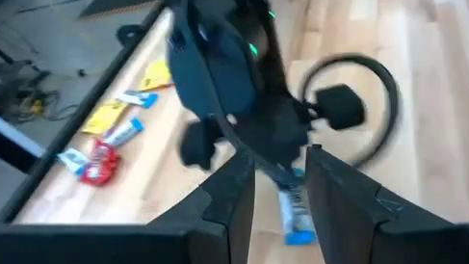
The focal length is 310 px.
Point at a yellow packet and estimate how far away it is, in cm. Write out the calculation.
Location: (102, 120)
Edge pixels: (92, 133), (117, 101)
Span in the image = √((117 − 92)² + (133 − 101)²) = 41 px
Physical span ≈ 7.5 cm
Distance = focal length × physical span ÷ span in the image = 310 × 7.5 ÷ 41 = 56.7 cm
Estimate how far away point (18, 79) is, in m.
2.866
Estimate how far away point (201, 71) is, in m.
0.205
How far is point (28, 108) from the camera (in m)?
2.512
